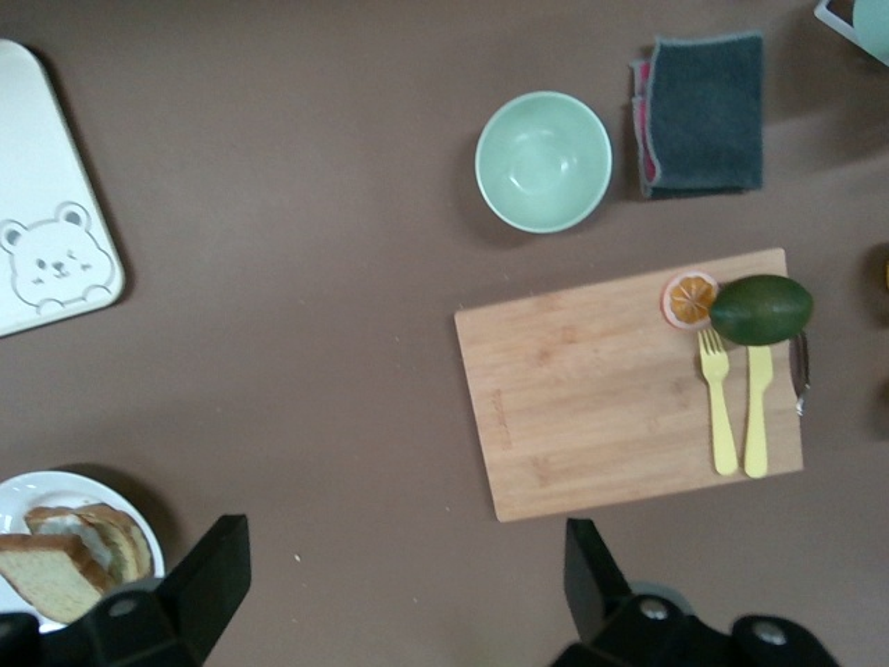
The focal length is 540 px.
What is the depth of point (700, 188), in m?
0.495
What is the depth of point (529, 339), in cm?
54.8
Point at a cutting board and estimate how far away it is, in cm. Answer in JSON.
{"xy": [588, 389], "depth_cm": 55.4}
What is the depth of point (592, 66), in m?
0.505
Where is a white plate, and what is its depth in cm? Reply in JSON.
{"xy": [47, 487], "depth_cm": 59.6}
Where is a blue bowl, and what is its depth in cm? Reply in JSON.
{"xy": [545, 149], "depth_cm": 50.9}
